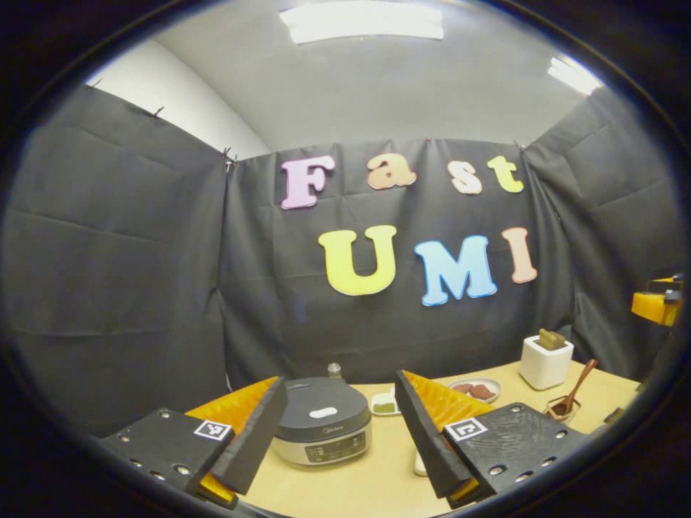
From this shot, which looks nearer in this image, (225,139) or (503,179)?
(503,179)

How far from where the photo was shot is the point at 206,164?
1127 millimetres

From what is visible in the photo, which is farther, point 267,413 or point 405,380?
point 405,380

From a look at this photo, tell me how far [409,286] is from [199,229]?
1.11m

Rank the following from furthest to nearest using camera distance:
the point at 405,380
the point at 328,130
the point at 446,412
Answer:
the point at 328,130
the point at 405,380
the point at 446,412

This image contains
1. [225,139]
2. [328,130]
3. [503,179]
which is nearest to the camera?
[503,179]

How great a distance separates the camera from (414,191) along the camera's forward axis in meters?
1.14

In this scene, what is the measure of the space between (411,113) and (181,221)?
301.2 centimetres

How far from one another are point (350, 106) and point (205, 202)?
253.8 centimetres

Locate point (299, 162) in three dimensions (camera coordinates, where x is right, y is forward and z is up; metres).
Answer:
(-0.291, 1.315, 0.691)

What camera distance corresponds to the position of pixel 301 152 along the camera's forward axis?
4.433 ft

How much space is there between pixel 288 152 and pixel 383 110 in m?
2.01

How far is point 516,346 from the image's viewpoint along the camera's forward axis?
0.82m

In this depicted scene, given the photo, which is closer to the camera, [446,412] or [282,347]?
[446,412]

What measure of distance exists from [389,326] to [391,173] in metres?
0.92

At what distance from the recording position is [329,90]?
218.2 cm

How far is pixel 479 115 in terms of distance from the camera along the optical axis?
2.05 m

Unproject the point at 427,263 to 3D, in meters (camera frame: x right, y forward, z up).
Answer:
(0.376, 1.008, -0.024)

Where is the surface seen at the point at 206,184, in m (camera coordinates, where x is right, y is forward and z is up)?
(-0.821, 1.112, 0.503)

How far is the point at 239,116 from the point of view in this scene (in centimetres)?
249.2

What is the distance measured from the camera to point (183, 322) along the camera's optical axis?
80.5cm

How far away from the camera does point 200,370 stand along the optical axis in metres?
0.79

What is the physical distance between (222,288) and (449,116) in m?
3.33
